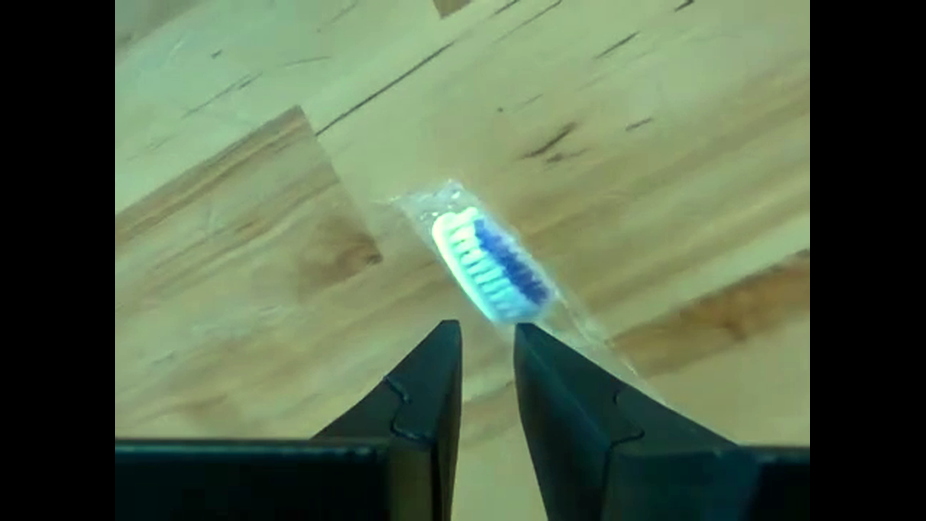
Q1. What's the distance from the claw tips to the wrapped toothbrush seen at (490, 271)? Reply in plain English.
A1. I estimate 0.7 in.

